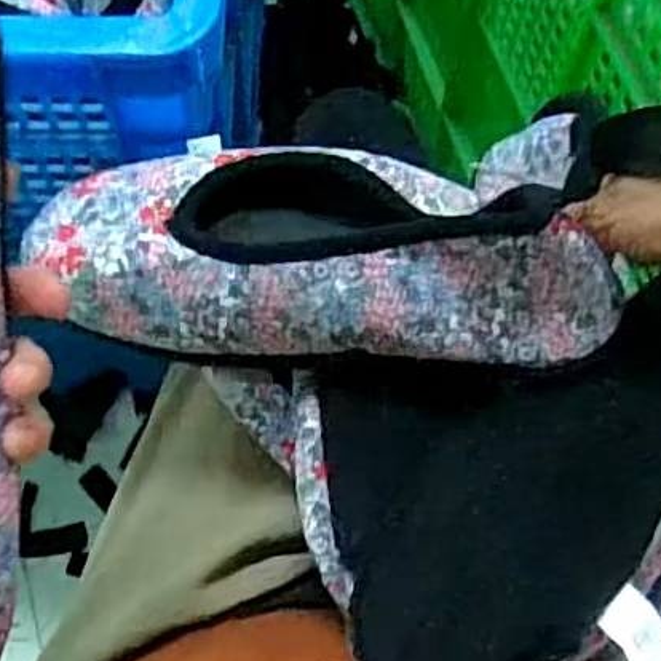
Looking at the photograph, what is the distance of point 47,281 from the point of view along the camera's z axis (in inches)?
12.17

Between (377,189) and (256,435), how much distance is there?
13.9 centimetres

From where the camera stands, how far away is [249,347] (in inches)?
16.16

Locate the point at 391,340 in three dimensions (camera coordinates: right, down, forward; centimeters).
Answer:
(2.5, 0.5, 39.7)

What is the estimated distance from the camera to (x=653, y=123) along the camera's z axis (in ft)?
1.162

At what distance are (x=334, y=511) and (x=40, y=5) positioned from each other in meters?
0.405

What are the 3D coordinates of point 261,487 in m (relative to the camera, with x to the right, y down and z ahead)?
(-0.035, 0.080, 0.472)

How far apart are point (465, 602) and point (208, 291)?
0.542 ft

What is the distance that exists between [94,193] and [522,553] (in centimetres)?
25.3

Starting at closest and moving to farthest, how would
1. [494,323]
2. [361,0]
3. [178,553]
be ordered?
[494,323], [178,553], [361,0]

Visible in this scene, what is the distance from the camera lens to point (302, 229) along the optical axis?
0.400m

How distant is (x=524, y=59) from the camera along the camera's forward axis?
0.756 m

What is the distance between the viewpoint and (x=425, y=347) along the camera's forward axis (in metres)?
0.397

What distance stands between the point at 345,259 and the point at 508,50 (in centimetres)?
44.9

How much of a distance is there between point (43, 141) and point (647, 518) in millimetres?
394

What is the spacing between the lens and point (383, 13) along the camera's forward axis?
1086 mm

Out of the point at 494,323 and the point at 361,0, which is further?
the point at 361,0

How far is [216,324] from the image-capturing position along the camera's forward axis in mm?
408

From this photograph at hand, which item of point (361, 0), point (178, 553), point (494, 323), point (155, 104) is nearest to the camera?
point (494, 323)

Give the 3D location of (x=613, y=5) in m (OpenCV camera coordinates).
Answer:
(0.173, -0.198, 0.606)

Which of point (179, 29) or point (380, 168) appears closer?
point (380, 168)

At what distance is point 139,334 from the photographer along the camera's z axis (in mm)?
422

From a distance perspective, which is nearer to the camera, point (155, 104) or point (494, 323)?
point (494, 323)
